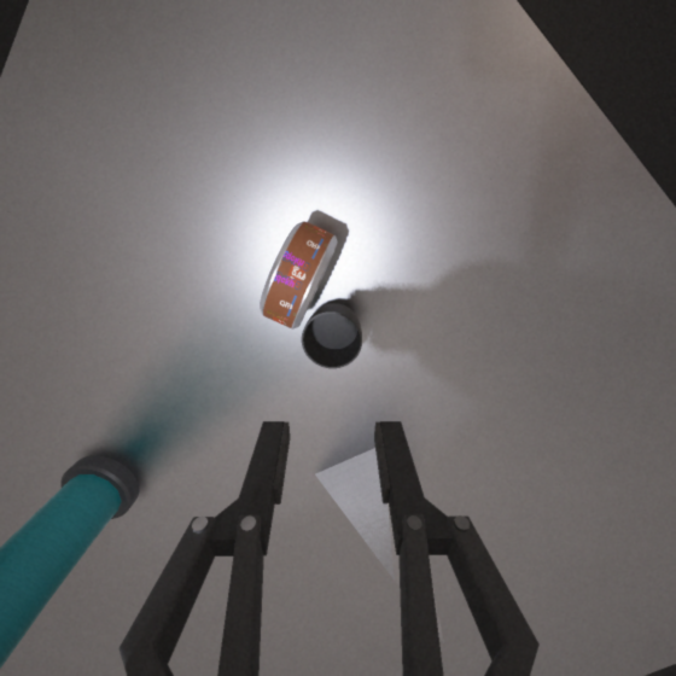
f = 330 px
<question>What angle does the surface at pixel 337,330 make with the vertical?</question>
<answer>90°</answer>
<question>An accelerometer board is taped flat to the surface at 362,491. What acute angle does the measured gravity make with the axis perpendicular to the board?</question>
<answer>90°</answer>
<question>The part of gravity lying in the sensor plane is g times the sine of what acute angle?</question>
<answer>22°</answer>
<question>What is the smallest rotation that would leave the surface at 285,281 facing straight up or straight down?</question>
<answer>4°</answer>
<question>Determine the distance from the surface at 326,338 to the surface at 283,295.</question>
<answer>11 cm</answer>
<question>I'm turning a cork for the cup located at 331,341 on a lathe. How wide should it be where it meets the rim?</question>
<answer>5 cm</answer>
